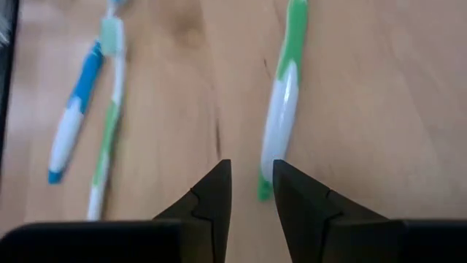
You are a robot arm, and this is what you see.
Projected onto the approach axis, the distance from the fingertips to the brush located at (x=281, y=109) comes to 2.2 cm.
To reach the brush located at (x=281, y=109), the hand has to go right.
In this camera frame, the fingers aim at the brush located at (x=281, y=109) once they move up.
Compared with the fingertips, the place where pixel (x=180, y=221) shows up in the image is lower.
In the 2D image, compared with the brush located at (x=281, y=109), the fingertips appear lower.
